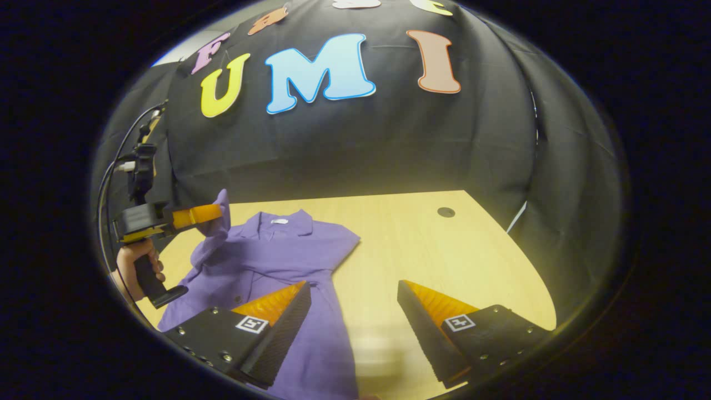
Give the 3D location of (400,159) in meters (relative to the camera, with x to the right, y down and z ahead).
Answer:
(0.136, -0.157, 0.519)

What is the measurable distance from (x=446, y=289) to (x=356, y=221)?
0.972 feet

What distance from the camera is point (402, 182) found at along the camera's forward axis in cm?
56.5

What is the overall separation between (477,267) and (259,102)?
31.23 inches

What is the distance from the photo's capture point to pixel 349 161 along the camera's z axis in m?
0.534

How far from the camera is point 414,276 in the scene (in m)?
0.293

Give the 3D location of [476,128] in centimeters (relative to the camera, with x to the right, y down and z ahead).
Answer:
(38.9, -27.8, 42.9)

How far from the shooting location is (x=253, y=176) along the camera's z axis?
586mm

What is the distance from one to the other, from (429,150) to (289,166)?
45.6 cm

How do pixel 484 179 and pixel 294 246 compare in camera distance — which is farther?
pixel 484 179

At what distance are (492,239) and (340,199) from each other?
0.478 metres

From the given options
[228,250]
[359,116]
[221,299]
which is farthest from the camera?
[359,116]

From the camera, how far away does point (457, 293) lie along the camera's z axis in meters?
0.240

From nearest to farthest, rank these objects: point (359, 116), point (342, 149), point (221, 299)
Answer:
point (221, 299)
point (359, 116)
point (342, 149)

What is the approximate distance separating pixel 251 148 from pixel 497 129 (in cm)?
84.9

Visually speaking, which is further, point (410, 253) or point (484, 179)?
point (484, 179)

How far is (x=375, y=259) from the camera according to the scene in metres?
0.346

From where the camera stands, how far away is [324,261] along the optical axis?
33.2cm

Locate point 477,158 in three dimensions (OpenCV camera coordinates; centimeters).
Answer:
(40.6, -17.7, 47.9)

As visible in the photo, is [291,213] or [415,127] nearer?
[415,127]

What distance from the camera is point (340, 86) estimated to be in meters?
0.393

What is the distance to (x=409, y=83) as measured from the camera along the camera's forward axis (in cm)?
37.7

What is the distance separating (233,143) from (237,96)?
208 millimetres
